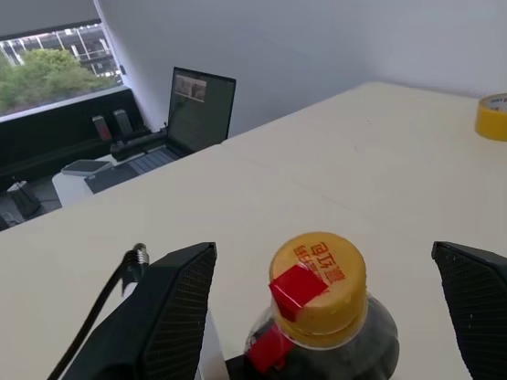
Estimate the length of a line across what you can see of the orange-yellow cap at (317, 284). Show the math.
Physical size ≈ 3.7 cm
Endpoints: (315, 232), (321, 347)
Size in the image = √((321 - 315)² + (347 - 232)²) = 115 px
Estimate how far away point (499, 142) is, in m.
0.472
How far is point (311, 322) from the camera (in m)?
0.104
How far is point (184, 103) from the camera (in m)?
0.932
